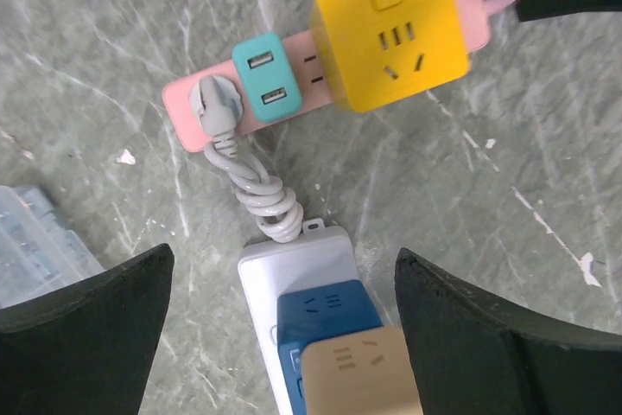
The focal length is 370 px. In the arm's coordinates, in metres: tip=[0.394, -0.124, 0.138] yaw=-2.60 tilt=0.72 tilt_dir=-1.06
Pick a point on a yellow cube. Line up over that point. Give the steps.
Yellow cube: at (390, 43)
Spot straight below the gripper: (286, 213)
Gap right in the picture ≈ 0.047 m
Gap up in the picture ≈ 0.088 m
Picture right, in the arm's axes = (cos(yaw), sin(yaw)) = (cos(-2.60), sin(-2.60)) = (-0.857, -0.516)
Picture up, in the arm's axes = (-sin(yaw), cos(yaw)) = (0.516, -0.857)
Move = gap right × picture right + gap up × picture up = 0.047 × (-0.857, -0.516) + 0.088 × (0.516, -0.857) = (0.005, -0.100) m
New position = tip + move = (0.394, -0.124) + (0.005, -0.100) = (0.399, -0.224) m
Length of the move = √(0.005² + (-0.100)²) = 0.100 m
Lined up to begin with (within 0.02 m)? 0.100 ≥ 0.02, so no
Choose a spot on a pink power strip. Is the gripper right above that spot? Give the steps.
Pink power strip: at (298, 43)
Spot straight below the gripper: (286, 213)
Gap right in the picture ≈ 0.006 m
Gap up in the picture ≈ 0.104 m
Picture right, in the arm's axes = (cos(yaw), sin(yaw)) = (cos(-2.60), sin(-2.60)) = (-0.857, -0.516)
Picture up, in the arm's axes = (-sin(yaw), cos(yaw)) = (0.516, -0.857)
Move = gap right × picture right + gap up × picture up = 0.006 × (-0.857, -0.516) + 0.104 × (0.516, -0.857) = (0.049, -0.092) m
New position = tip + move = (0.394, -0.124) + (0.049, -0.092) = (0.443, -0.216) m
Length of the move = √(0.049² + (-0.092)²) = 0.104 m
Lined up (within 0.02 m)? 0.104 ≥ 0.02, so no
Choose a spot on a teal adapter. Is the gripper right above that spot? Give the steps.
Teal adapter: at (263, 65)
Spot straight below the gripper: (286, 213)
Gap right in the picture ≈ -0.012 m
Gap up in the picture ≈ 0.082 m
Picture right, in the arm's axes = (cos(yaw), sin(yaw)) = (cos(-2.60), sin(-2.60)) = (-0.857, -0.516)
Picture up, in the arm's axes = (-sin(yaw), cos(yaw)) = (0.516, -0.857)
Move = gap right × picture right + gap up × picture up = -0.012 × (-0.857, -0.516) + 0.082 × (0.516, -0.857) = (0.053, -0.064) m
New position = tip + move = (0.394, -0.124) + (0.053, -0.064) = (0.447, -0.188) m
Length of the move = √(0.053² + (-0.064)²) = 0.083 m
Lined up (within 0.02 m)? 0.083 ≥ 0.02, so no
